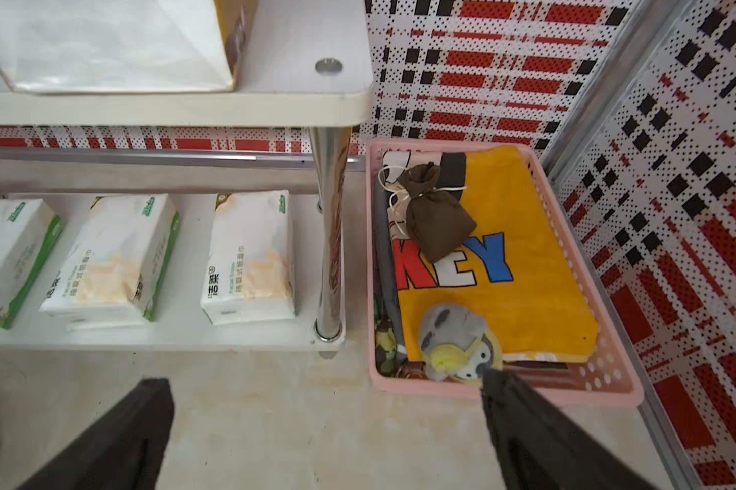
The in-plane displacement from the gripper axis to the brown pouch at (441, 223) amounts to 137 millimetres to the right and 109 millimetres down.
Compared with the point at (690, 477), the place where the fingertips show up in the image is higher.
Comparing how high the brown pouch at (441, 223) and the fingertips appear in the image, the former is higher.
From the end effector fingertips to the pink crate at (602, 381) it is 412 millimetres.
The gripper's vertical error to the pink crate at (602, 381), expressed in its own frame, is 224 millimetres down.
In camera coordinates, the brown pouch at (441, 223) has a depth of 409 millimetres.
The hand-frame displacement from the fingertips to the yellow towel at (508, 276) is 212 millimetres to the right, 153 millimetres down and 261 millimetres forward.
